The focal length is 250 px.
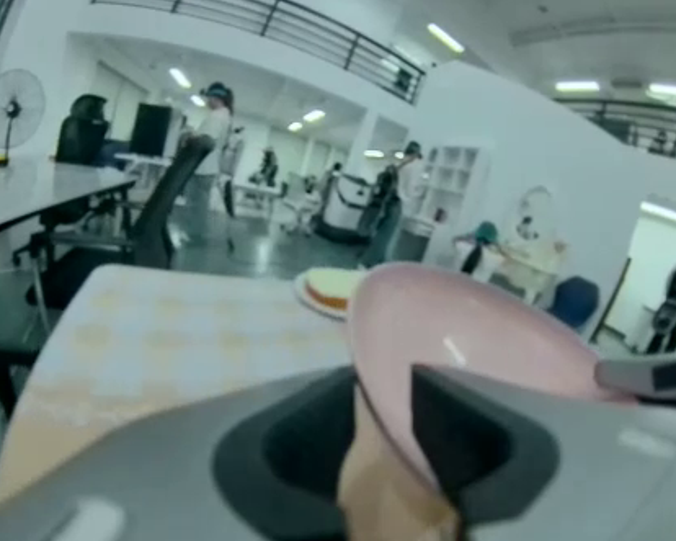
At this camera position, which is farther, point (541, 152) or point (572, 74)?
point (572, 74)

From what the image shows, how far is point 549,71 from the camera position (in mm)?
3931

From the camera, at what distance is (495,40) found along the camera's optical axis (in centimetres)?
374.6

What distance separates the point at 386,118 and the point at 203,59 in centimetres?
321.4

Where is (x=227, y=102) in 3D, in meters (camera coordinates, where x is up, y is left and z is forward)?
(1.574, 1.117, 2.005)

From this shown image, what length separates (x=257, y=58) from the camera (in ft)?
9.275

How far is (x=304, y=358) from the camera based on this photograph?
26.8 cm

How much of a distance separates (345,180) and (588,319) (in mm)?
3403

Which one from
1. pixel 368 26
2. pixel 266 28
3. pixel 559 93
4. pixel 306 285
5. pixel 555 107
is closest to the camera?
pixel 306 285

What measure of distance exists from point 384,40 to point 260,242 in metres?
4.247

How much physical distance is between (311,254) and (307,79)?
274.2cm

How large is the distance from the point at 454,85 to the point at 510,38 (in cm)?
394.2

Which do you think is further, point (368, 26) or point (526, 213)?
point (368, 26)

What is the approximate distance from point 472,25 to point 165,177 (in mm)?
6930

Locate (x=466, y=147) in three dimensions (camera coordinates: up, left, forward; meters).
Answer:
(1.584, -1.624, 2.651)

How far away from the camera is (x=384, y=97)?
12.007ft

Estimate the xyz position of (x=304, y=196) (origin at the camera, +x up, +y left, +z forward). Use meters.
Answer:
(1.016, 0.483, 3.348)

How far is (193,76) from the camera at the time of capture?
3.657 metres

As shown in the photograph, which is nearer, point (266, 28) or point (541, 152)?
point (541, 152)

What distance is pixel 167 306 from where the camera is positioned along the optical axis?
0.805 feet

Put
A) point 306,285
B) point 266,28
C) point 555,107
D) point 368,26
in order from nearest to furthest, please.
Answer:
point 306,285 < point 555,107 < point 266,28 < point 368,26

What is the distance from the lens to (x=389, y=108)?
3785 mm

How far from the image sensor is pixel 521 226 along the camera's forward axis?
2.225m
